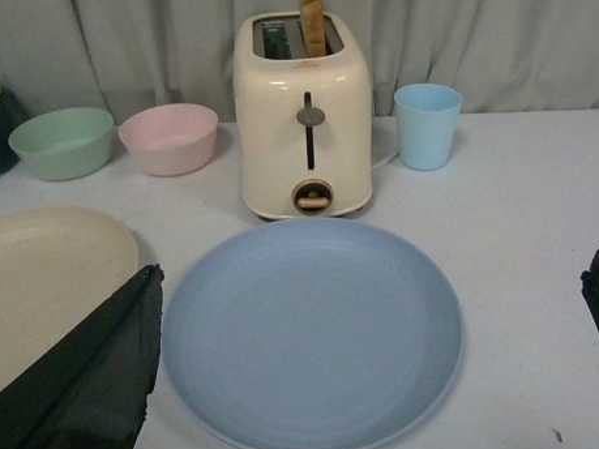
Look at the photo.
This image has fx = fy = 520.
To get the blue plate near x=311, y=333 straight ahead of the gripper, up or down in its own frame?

Down.

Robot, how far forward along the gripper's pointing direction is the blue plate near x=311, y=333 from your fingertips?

8.0 inches.

